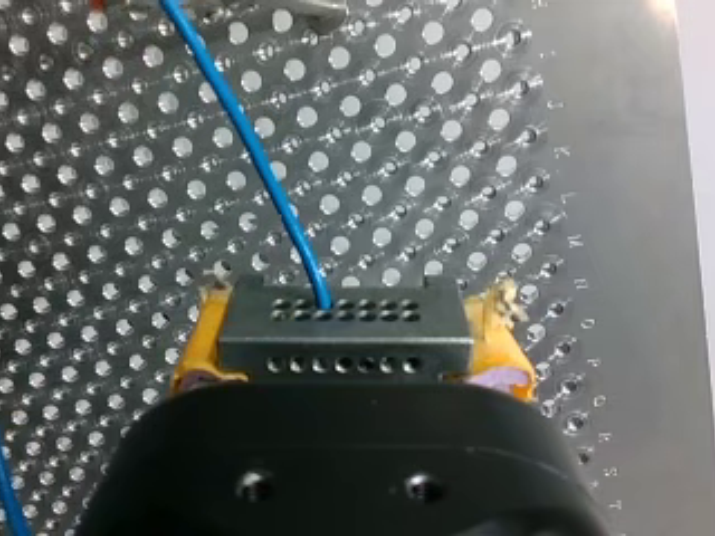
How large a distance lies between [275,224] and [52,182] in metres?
0.109

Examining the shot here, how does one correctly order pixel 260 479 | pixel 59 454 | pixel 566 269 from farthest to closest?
pixel 59 454
pixel 566 269
pixel 260 479

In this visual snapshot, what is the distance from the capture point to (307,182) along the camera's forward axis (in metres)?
0.302

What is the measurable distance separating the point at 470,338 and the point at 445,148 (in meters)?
0.186

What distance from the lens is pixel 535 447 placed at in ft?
0.265

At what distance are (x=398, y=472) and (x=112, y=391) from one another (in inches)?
12.15

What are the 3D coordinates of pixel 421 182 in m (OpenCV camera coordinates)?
(0.028, -0.038, 0.295)

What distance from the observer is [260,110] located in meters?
0.294

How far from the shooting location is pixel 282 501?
0.235ft

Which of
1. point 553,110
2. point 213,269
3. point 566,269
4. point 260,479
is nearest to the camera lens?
point 260,479

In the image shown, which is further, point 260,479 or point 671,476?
point 671,476

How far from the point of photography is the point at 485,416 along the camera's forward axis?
3.32 inches

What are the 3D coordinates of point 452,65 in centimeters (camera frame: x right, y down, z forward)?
(3.9, -8.3, 27.8)

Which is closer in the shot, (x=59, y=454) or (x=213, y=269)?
(x=213, y=269)

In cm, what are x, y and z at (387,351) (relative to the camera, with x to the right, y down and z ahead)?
(0.5, 1.5, 11.6)

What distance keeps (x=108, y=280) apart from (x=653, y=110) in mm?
258

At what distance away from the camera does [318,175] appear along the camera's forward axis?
0.300 m

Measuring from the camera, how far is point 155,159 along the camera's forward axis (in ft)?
1.007

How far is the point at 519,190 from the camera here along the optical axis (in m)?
0.291

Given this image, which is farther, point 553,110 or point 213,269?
point 213,269

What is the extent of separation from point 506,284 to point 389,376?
182 mm

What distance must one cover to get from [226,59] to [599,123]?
159 millimetres

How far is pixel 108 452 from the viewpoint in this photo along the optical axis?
0.363m
